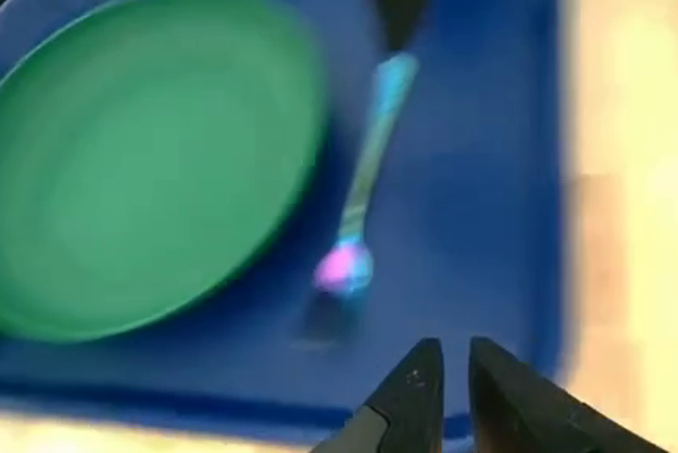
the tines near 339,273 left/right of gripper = left
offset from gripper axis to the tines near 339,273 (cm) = left by 4.9, down by 4.2
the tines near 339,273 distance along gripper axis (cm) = 17.7
